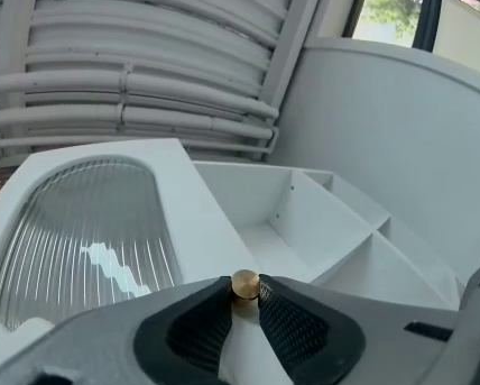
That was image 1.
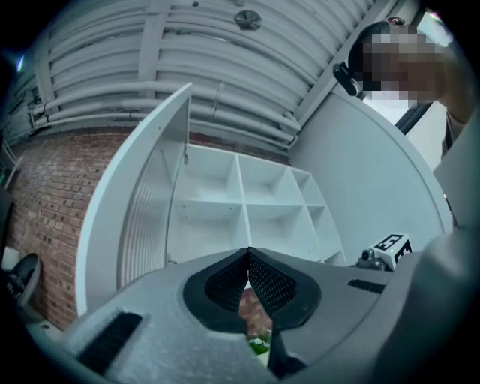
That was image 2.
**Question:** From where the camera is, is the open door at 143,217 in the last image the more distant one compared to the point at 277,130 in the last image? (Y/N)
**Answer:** N

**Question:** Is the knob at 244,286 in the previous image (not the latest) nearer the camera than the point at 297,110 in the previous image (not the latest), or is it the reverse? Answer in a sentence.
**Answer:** Between the knob at 244,286 in the previous image (not the latest) and the point at 297,110 in the previous image (not the latest), the lens is nearest to the knob at 244,286 in the previous image (not the latest).

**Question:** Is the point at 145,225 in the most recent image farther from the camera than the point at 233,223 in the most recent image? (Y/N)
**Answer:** N

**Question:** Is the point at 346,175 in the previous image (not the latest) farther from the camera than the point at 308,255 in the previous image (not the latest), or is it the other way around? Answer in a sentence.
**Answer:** Of the pair the point at 346,175 in the previous image (not the latest) and the point at 308,255 in the previous image (not the latest), the one farther out is the point at 346,175 in the previous image (not the latest).

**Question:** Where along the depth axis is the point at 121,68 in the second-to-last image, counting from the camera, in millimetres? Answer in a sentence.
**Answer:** Along the camera's viewing axis, the point at 121,68 in the second-to-last image is 784 mm out.

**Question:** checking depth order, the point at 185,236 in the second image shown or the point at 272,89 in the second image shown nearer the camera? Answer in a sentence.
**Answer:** Out of the point at 185,236 in the second image shown and the point at 272,89 in the second image shown, closest to the camera is the point at 185,236 in the second image shown.

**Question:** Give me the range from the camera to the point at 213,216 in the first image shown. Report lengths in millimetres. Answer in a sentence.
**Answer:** The distance between the lens and the point at 213,216 in the first image shown is 150 mm.

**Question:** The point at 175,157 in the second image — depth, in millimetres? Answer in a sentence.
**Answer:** Seen from the camera, the point at 175,157 in the second image lies at a depth of 321 mm.

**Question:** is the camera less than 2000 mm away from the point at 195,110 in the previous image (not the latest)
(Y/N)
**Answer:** Y

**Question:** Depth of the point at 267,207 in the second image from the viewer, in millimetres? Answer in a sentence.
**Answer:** The point at 267,207 in the second image appears at a camera distance of 553 mm.

